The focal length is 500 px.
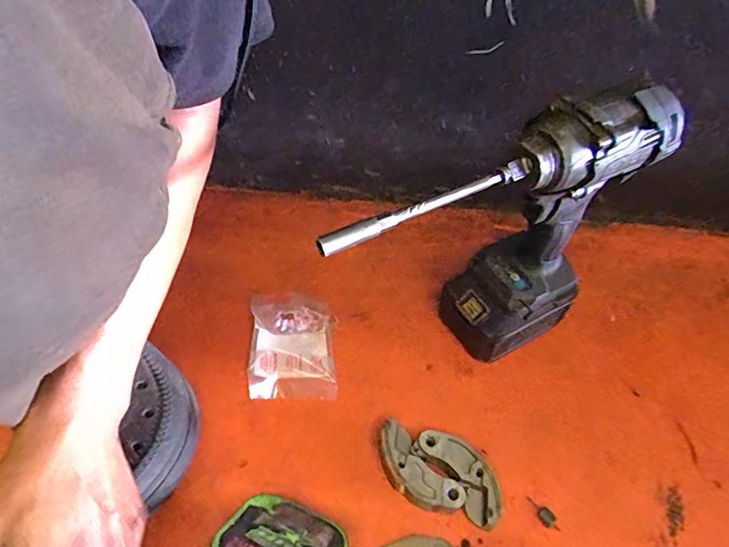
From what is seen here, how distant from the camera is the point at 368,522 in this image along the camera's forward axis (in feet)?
1.28

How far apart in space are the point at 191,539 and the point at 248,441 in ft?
0.27

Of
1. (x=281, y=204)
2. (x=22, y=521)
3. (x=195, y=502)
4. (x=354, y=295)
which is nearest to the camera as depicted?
(x=22, y=521)

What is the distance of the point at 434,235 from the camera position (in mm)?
601

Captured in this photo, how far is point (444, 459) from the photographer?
41.2cm

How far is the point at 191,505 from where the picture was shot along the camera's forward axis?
0.39 metres

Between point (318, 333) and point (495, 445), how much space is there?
0.634ft

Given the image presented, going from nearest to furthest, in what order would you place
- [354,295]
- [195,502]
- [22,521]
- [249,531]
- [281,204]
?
[22,521]
[249,531]
[195,502]
[354,295]
[281,204]

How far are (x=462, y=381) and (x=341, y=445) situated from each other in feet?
0.43

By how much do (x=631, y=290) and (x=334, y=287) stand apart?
0.34 metres

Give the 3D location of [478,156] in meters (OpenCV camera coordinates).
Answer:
(0.126, -0.130, 0.551)

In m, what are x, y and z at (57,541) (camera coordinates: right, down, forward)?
(-0.159, 0.139, 0.257)

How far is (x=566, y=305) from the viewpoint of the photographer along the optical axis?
481 millimetres

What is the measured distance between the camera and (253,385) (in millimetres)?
445

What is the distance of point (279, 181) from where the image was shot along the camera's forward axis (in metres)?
0.60

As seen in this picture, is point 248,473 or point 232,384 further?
point 232,384

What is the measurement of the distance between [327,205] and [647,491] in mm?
438

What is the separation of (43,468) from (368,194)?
0.44 metres

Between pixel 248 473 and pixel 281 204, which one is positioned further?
pixel 281 204

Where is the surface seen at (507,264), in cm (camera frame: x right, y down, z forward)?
(13.3, -0.8, 46.4)

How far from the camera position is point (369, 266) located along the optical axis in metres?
0.56

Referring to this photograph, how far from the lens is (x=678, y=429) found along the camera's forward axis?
0.46m

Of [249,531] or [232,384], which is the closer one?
[249,531]
